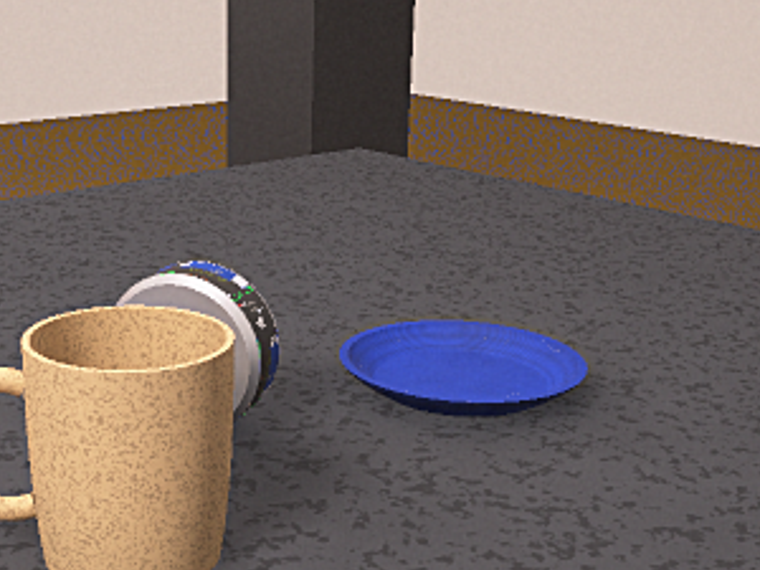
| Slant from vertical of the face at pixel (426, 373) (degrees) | 90 degrees |
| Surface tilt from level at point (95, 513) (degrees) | 86 degrees |
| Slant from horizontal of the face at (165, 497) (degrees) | 87 degrees |
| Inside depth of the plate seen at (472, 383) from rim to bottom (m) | 0.013 metres |
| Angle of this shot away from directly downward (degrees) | 74 degrees |
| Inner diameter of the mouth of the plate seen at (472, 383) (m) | 0.129 metres |
